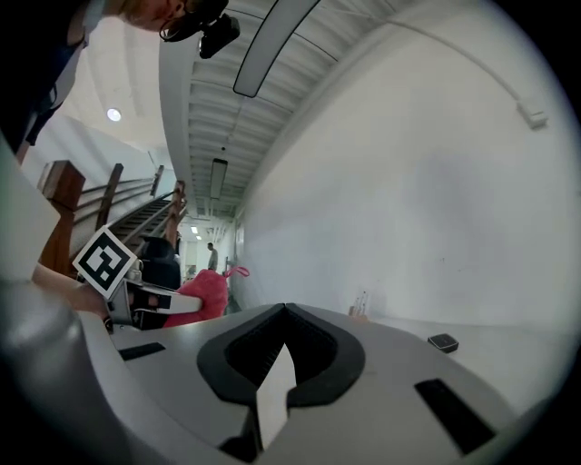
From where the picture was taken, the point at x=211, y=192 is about 85.5 inches away.
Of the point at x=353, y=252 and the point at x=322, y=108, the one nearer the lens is the point at x=353, y=252.
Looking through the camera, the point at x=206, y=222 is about 137.7 inches away.
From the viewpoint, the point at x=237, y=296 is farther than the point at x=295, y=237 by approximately 66.2 inches.
